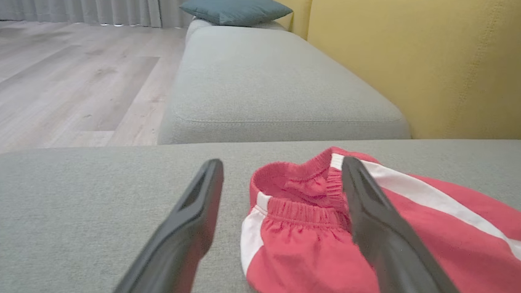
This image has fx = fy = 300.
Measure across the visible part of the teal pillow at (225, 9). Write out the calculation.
Actual size ~ 63.2 cm
Endpoints: (181, 9), (290, 9)
Size in pixels = 290 - 181 = 109 px
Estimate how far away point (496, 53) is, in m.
0.575
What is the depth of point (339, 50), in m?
1.183
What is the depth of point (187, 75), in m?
0.776
